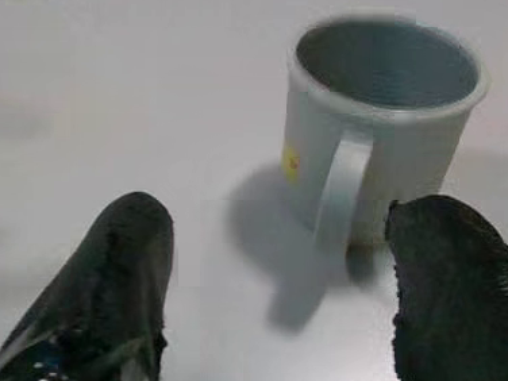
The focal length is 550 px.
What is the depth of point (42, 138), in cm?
30.9
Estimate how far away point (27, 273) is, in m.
0.24
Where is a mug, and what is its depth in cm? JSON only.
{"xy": [385, 89], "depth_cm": 27.4}
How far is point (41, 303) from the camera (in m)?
0.07
